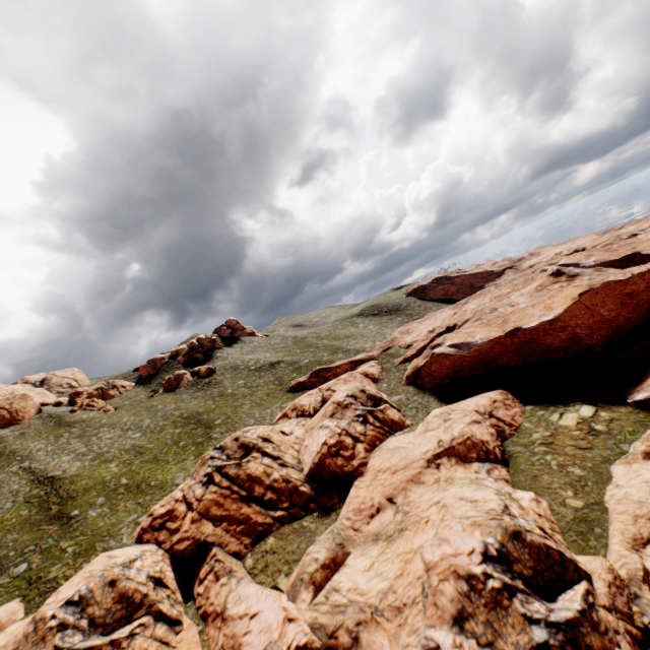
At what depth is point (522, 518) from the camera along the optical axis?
20516mm

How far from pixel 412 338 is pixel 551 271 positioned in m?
27.3

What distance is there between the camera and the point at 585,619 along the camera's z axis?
15.8 meters

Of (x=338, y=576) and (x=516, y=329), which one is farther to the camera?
(x=516, y=329)

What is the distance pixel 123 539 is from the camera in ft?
114

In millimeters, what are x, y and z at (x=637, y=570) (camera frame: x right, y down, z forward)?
(18063, 14186, 18797)

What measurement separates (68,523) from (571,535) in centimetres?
5078

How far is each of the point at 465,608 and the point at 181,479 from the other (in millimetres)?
37117

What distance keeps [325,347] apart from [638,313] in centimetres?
5404

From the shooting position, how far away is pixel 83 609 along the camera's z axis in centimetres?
2261

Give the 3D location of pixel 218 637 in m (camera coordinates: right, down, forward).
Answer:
(-7.55, 22.21, 23.11)

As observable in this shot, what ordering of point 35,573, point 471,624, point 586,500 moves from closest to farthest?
point 471,624 → point 586,500 → point 35,573

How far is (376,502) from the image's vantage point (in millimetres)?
29797

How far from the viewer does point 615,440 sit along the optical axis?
30422 millimetres

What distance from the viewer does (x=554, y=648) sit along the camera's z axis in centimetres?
1459

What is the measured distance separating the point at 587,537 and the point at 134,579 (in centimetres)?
3377

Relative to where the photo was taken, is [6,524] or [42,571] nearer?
[42,571]

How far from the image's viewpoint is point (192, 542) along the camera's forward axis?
29.3 metres

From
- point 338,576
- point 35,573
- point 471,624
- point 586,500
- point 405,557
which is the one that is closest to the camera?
point 471,624

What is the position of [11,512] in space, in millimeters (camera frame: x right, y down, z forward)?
(-39858, 23837, 41344)

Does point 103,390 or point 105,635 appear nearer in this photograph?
point 105,635

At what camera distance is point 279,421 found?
164ft

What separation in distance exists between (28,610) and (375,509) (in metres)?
32.3
